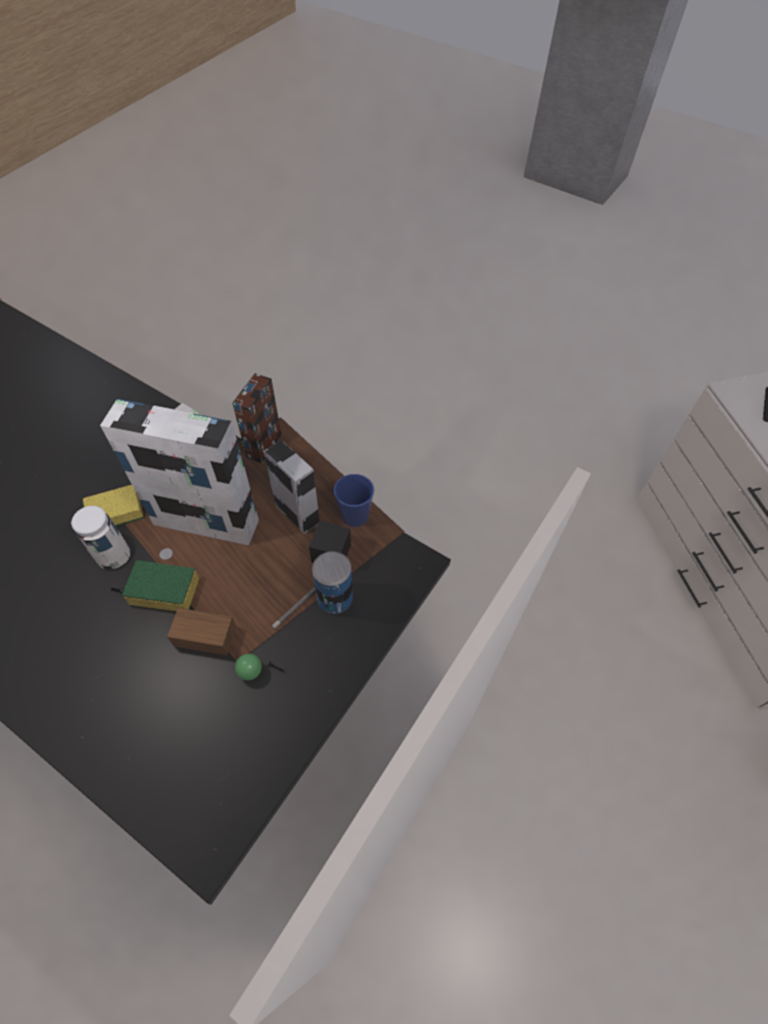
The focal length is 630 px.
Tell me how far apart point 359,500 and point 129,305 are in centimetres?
228.8

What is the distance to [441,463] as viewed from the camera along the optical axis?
249.9 centimetres

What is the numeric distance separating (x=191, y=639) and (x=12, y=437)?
684mm

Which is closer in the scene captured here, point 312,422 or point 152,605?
point 152,605

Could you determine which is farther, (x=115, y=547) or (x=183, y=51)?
(x=183, y=51)

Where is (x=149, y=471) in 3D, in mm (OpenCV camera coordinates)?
(-406, -70, 1086)

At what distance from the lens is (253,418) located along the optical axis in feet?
4.040

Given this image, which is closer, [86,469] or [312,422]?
[86,469]

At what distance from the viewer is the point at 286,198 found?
11.546 ft

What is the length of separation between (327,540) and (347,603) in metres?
0.123

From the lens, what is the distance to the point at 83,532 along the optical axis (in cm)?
108.7

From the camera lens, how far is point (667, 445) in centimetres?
257.3

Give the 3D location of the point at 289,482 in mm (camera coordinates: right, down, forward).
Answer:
(-170, -53, 1128)

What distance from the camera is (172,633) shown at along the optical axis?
1.081 m

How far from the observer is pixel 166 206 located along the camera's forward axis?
345.4 centimetres

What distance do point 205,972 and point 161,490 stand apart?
4.219 feet

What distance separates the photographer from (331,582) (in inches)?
41.49
